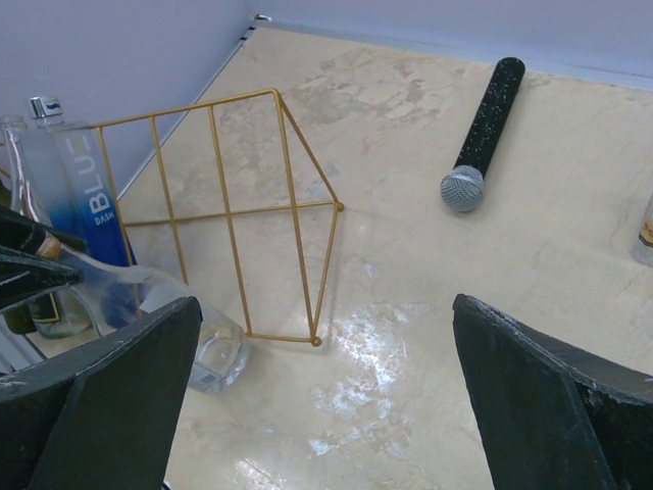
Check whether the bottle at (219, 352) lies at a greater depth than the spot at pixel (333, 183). no
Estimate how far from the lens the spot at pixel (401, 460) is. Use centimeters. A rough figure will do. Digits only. 44
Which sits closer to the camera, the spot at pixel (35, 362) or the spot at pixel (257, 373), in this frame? spot at pixel (257, 373)
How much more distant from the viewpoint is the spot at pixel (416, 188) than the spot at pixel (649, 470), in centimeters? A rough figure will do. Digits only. 54
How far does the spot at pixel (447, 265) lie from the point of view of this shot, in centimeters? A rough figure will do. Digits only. 52
